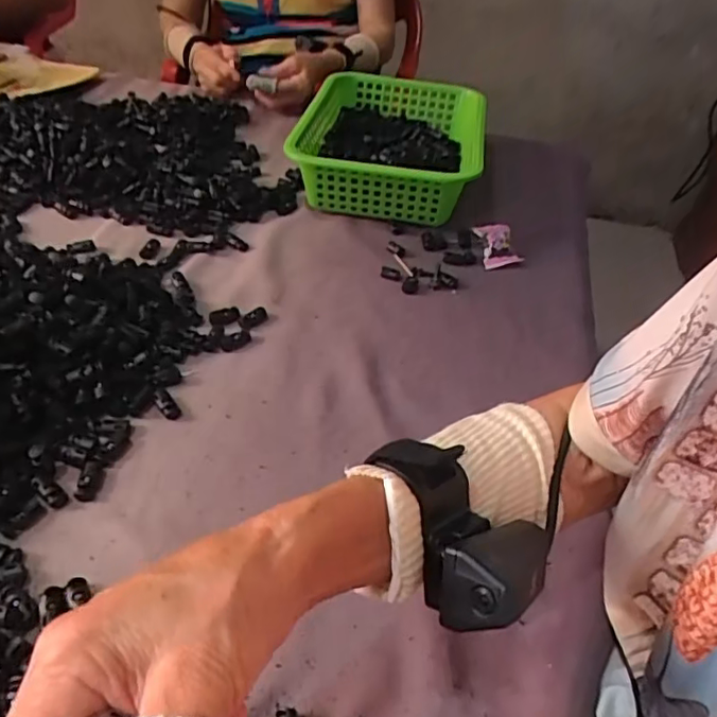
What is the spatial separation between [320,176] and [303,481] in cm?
37.2

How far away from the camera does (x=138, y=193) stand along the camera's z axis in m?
0.69

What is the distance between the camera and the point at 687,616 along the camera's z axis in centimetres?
26.7

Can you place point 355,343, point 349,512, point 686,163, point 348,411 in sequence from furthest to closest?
point 686,163 → point 355,343 → point 348,411 → point 349,512

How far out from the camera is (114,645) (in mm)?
183

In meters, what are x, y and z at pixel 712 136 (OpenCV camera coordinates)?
(0.918, -0.577, 1.589)

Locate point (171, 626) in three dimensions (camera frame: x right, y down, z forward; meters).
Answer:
(-0.057, 0.082, 0.188)

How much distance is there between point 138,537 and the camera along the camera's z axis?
40.3 centimetres

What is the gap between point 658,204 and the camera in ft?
5.97

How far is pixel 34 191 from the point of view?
702mm

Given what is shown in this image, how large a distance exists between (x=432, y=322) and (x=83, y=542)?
359mm

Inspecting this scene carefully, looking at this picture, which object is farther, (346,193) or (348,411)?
(346,193)

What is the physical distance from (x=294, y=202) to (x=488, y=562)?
1.911 ft

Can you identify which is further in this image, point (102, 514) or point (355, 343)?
point (355, 343)

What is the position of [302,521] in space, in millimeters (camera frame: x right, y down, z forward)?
(-21, 61, 231)

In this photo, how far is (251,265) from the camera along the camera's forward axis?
640 mm

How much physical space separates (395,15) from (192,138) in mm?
625

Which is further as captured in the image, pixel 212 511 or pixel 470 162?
pixel 470 162

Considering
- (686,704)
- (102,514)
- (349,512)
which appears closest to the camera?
(349,512)

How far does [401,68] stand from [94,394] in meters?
1.07

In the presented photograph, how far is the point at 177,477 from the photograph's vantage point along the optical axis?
0.44m

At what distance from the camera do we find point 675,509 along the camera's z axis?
0.30 metres

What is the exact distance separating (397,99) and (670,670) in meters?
0.82
